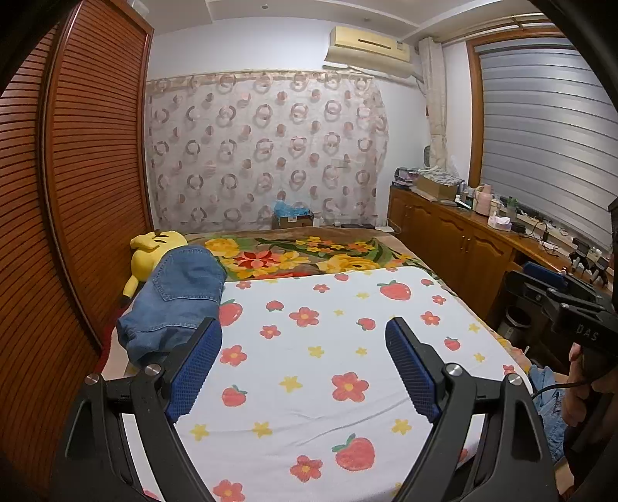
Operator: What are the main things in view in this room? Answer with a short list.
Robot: Bed, folded denim, plush toy, wardrobe, cabinets, window blind, air conditioner
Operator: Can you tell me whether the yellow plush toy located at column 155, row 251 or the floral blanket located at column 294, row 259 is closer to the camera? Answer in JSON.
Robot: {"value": "yellow plush toy"}
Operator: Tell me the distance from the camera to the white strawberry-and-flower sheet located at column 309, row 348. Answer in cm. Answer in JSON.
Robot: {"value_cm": 36.0}
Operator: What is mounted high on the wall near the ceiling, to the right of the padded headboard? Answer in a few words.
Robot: An air conditioner
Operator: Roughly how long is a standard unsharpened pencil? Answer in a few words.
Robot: About 19 centimetres
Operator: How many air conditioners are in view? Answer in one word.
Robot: One
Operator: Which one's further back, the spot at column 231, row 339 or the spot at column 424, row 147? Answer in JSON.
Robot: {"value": "spot at column 424, row 147"}
